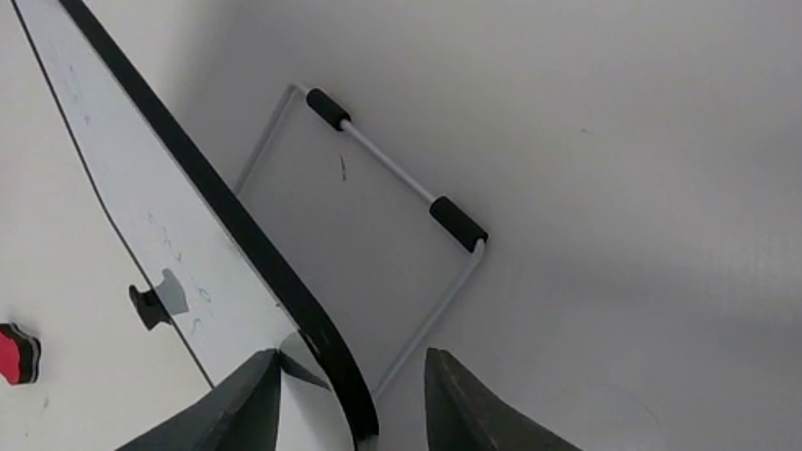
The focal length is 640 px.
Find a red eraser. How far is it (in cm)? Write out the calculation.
Pixel: (13, 350)
Edge pixels: (13, 324), (13, 384)
Size in pixels = 384 - 324 = 60 px
Real size ~ 5.1 cm
Depth = focal length * real size / size in pixels = 640 * 5.1 / 60 = 54.4 cm
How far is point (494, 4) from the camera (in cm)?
26.6
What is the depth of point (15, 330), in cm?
53.6
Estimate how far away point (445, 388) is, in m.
0.121
